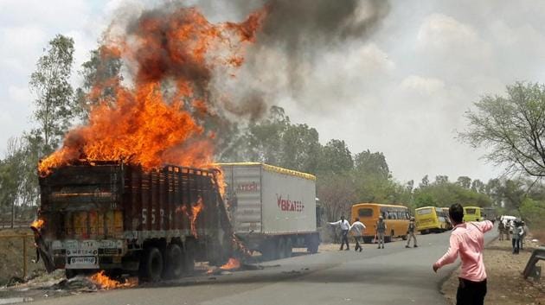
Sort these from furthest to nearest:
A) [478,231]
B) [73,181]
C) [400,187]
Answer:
[400,187] → [73,181] → [478,231]

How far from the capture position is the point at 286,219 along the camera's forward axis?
2553cm

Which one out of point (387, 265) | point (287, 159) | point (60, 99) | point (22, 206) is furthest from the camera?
point (287, 159)

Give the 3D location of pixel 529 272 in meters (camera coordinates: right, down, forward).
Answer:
(6.66, 3.11, 15.46)

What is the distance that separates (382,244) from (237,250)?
13.7m

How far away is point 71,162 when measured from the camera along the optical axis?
1480cm

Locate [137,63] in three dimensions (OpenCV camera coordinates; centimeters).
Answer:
(-358, -237, 1591)

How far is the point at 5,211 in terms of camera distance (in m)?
47.5

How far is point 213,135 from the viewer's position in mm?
18922

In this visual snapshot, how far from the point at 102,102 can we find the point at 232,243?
638 centimetres

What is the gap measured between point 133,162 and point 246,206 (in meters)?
8.60

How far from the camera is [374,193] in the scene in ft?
210

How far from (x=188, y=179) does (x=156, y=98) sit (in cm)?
272

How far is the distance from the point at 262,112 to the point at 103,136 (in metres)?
5.31

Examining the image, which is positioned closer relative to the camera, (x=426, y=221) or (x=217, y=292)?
(x=217, y=292)

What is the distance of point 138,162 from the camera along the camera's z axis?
1488cm

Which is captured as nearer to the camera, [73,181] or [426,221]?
[73,181]

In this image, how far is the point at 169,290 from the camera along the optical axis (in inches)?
518

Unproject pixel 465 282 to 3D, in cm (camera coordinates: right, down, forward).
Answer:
(204, 138, 630)

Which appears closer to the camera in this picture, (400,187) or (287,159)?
(287,159)

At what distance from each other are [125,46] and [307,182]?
14.7 meters

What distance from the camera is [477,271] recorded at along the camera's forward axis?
6.27 m

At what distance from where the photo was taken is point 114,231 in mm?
14438
